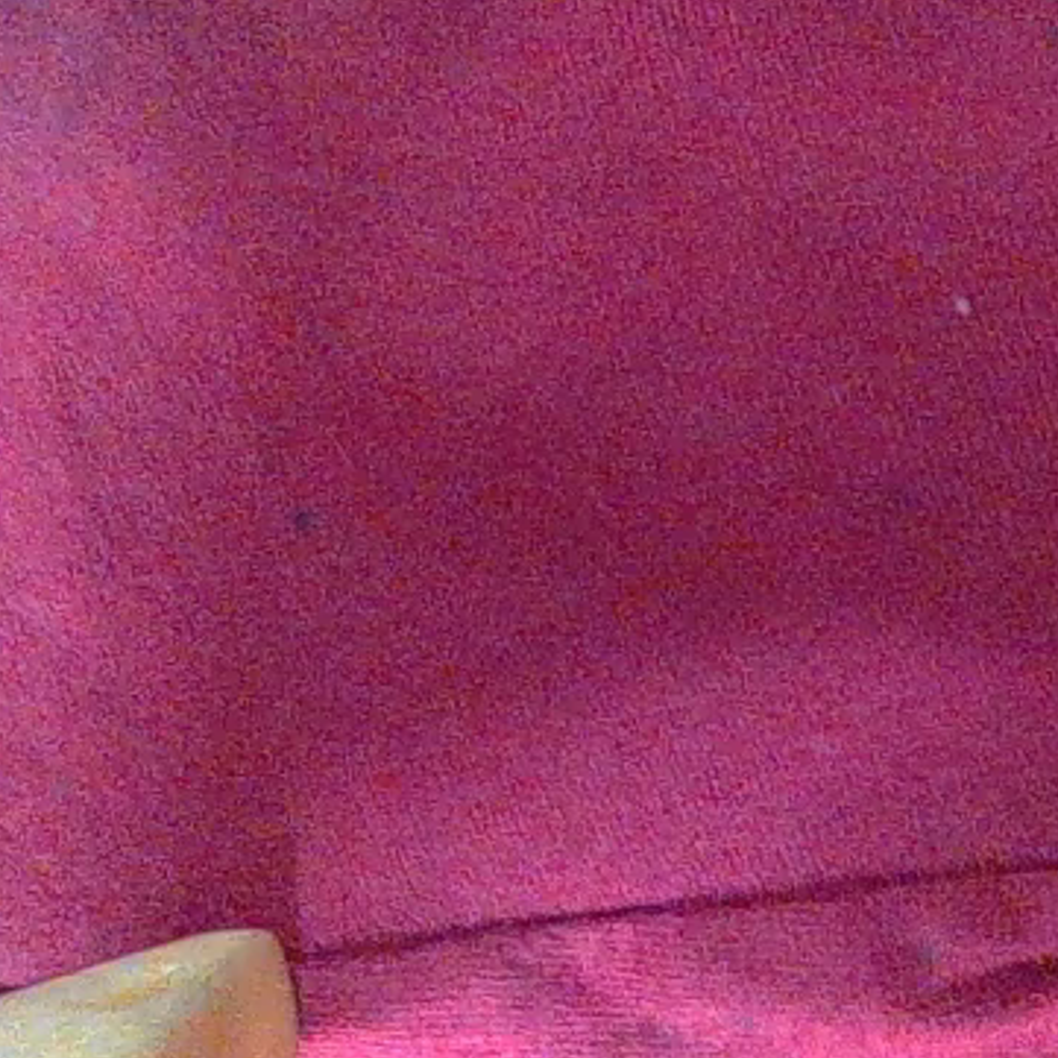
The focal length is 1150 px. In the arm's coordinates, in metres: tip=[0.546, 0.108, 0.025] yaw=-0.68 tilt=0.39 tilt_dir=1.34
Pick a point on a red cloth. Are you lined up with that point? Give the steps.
Red cloth: at (678, 452)
Where the gripper would land: (706, 977)
Gap right in the picture ~ -0.003 m
Gap up in the picture ~ 0.043 m
Picture right, in the arm's axes = (cos(yaw), sin(yaw)) = (cos(-0.68), sin(-0.68)) = (0.778, -0.629)
Picture up, in the arm's axes = (-sin(yaw), cos(yaw)) = (0.629, 0.778)
Move = gap right * picture right + gap up * picture up = -0.003 * (0.778, -0.629) + 0.043 * (0.629, 0.778) = (0.025, 0.035) m
Goal = tip + move = (0.546, 0.108) + (0.025, 0.035) = (0.571, 0.143) m
Length of the move = sqrt(0.025**2 + 0.035**2) = 0.043 m
Lined up (within 0.02 m)? 0.043 >= 0.02, so no
